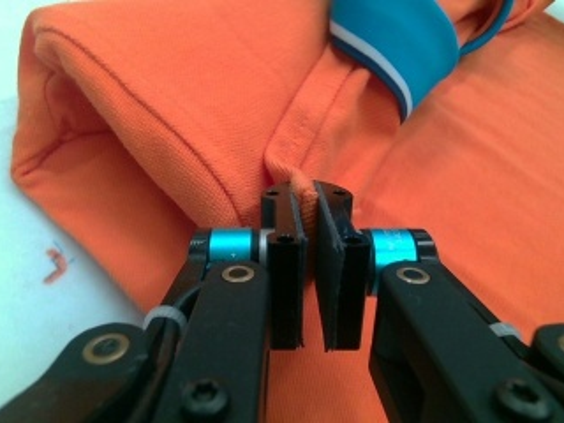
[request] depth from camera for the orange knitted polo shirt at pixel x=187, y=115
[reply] About 3.9 in.
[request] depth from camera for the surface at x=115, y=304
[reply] About 4.3 in.
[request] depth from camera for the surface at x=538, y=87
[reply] About 10.5 in.
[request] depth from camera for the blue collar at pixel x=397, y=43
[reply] About 6.2 in.
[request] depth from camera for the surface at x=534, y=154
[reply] About 8.6 in.
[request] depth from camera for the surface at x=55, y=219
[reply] About 4.6 in.
